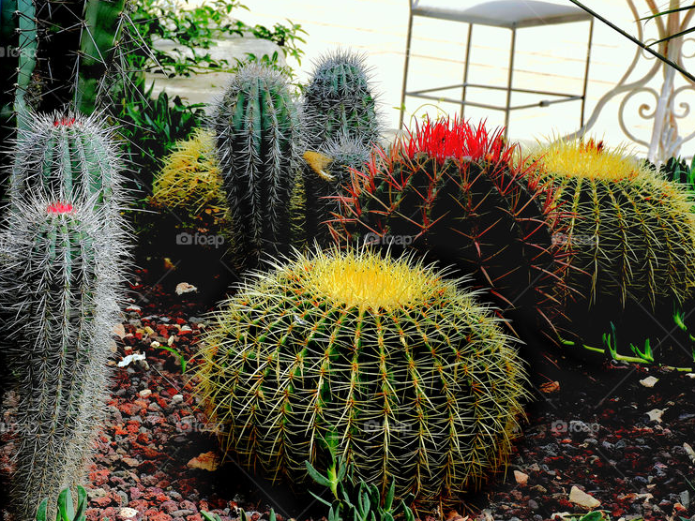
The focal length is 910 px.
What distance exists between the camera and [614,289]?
2772 millimetres

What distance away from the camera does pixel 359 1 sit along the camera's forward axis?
375 inches

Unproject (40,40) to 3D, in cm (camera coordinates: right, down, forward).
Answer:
(-97, -70, 292)

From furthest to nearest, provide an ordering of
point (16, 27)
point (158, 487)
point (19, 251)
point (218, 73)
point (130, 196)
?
point (218, 73) > point (130, 196) > point (16, 27) > point (158, 487) > point (19, 251)

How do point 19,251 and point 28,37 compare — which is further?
point 28,37

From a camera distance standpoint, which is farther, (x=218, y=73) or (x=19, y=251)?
(x=218, y=73)

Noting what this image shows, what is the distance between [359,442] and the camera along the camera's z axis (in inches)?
78.4

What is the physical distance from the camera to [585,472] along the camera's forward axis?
2348 millimetres

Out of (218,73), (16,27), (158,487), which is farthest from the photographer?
(218,73)

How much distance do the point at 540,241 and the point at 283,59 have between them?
3419 mm

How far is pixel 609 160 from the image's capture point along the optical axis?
2854 mm

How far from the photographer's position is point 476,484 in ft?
7.12

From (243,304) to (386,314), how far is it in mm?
395

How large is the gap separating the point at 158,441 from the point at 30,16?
4.27ft

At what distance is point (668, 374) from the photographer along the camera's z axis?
2796 millimetres

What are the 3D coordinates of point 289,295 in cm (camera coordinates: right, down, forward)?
(-14, 8, 213)

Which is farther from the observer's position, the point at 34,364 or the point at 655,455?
the point at 655,455

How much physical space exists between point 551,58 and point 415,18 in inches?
73.8

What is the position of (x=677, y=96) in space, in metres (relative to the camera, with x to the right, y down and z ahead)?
(2.91, -1.44, 7.97)

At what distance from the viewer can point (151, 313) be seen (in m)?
3.10

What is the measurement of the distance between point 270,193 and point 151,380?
28.6 inches

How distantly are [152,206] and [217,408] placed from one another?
1.59 meters

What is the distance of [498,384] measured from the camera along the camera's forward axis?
214cm
